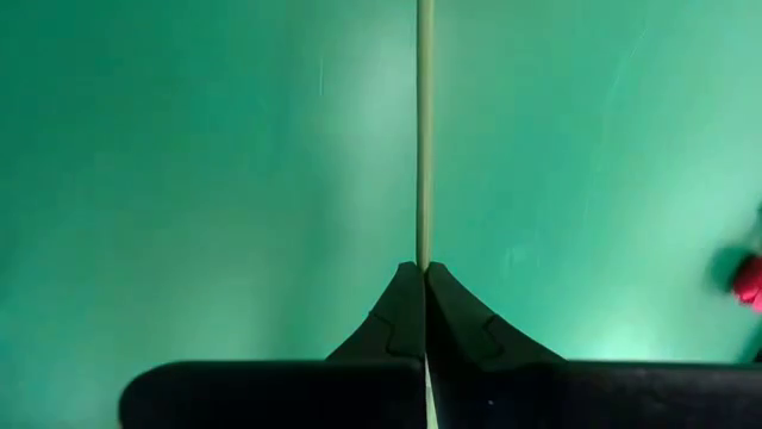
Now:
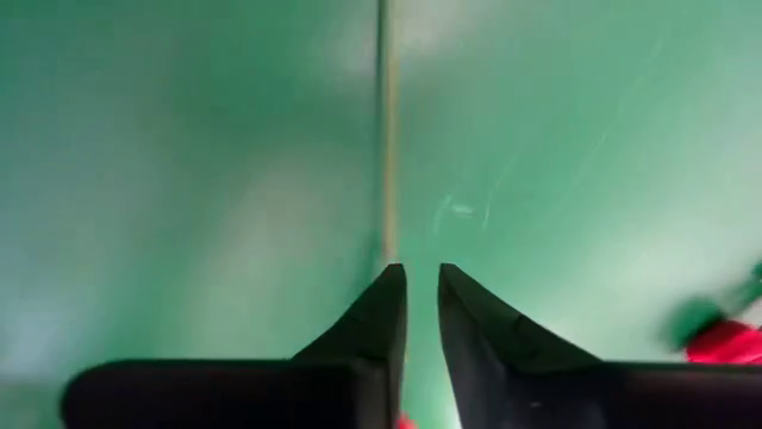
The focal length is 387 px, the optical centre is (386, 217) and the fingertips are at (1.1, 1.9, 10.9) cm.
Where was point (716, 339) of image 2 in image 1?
[754, 272]
